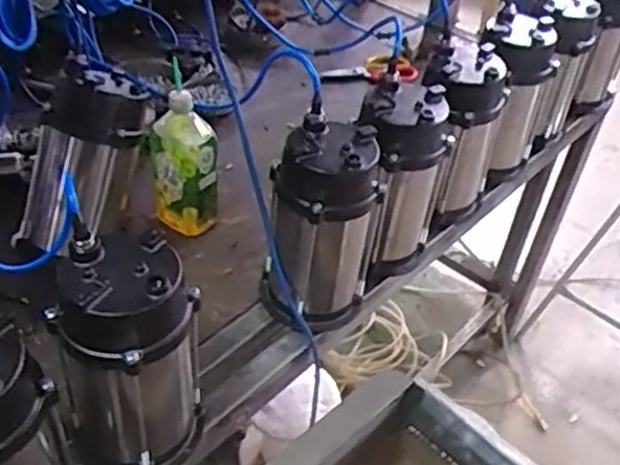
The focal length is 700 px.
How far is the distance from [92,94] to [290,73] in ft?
1.757

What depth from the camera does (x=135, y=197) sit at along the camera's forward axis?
1.026 metres

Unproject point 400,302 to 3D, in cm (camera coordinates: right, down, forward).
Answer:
(26.0, 20.0, 201.6)

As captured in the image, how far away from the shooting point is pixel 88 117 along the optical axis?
33.68 inches

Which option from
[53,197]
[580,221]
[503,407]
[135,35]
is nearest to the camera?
[53,197]

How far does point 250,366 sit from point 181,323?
25.3 centimetres

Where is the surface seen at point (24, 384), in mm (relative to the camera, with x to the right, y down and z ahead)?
(-231, 123, 571)

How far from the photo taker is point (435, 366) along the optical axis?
1665mm

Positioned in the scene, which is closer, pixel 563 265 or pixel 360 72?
pixel 360 72

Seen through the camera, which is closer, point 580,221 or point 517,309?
point 517,309

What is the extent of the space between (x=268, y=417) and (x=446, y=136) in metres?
0.805

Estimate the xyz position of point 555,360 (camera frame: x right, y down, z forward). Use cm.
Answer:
(66.1, 34.5, 188.8)

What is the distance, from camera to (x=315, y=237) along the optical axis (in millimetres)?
825

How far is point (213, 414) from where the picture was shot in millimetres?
829

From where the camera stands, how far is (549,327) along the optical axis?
196.8 centimetres

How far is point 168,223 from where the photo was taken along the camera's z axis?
40.79 inches

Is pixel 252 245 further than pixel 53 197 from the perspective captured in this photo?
Yes

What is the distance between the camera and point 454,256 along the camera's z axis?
6.250 feet

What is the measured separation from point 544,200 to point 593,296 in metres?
0.574

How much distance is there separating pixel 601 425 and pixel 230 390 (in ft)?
4.155

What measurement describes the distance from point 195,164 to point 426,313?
3.952 feet

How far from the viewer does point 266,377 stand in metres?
0.879

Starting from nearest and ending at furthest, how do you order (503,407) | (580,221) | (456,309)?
(503,407) → (456,309) → (580,221)
